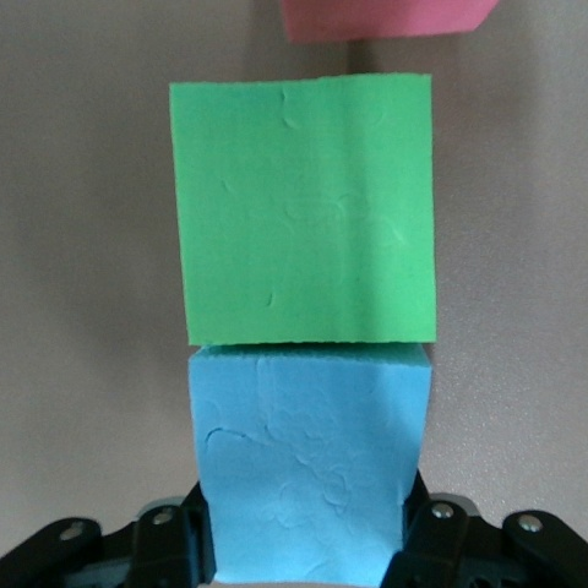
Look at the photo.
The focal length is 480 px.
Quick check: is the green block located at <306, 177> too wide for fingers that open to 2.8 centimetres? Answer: yes
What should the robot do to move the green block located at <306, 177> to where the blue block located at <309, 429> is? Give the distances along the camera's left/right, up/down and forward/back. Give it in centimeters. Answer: 0.0 right; 5.8 down; 0.6 forward
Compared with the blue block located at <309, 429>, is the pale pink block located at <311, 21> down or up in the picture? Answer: up
